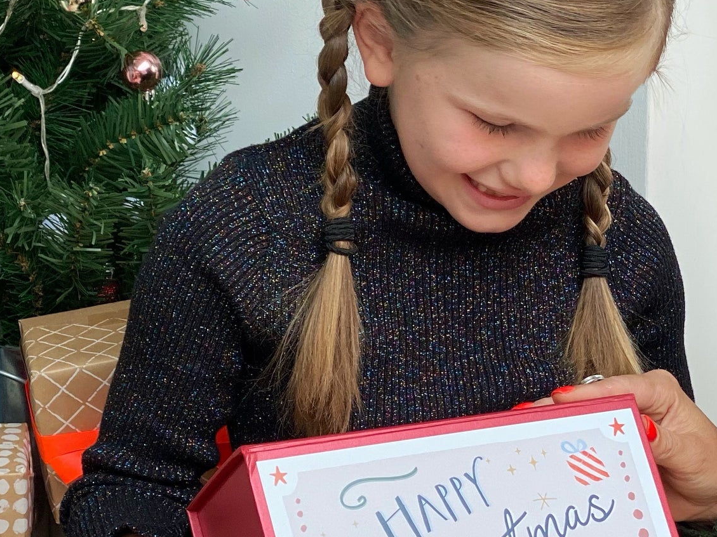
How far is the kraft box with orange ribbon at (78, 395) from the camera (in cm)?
120.6
